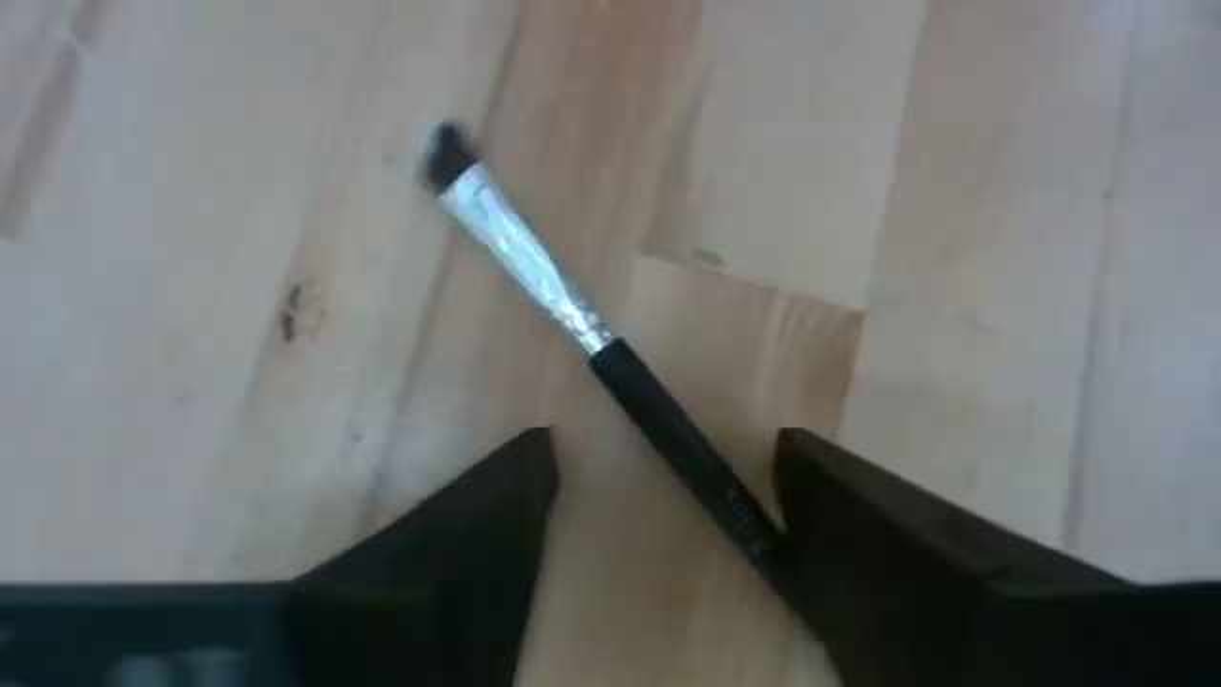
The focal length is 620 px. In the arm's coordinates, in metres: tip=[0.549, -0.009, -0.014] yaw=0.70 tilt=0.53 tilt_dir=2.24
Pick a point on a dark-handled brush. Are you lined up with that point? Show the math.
Dark-handled brush: at (460, 180)
Spot straight below the gripper: (672, 457)
Error right in the image ≈ -0.035 m
Error up in the image ≈ 0.044 m
Image right, in the arm's axes = (cos(yaw), sin(yaw)) = (cos(0.70), sin(0.70)) = (0.765, 0.644)
Image up, in the arm's axes = (-sin(yaw), cos(yaw)) = (-0.644, 0.765)
Move = error right × image right + error up × image up = -0.035 × (0.765, 0.644) + 0.044 × (-0.644, 0.765) = (-0.055, 0.011) m
Goal = tip + move = (0.549, -0.009) + (-0.055, 0.011) = (0.494, 0.002) m
Length of the move = √((-0.055)² + 0.011²) = 0.056 m
Lined up (within 0.02 m)? 0.056 ≥ 0.02, so no
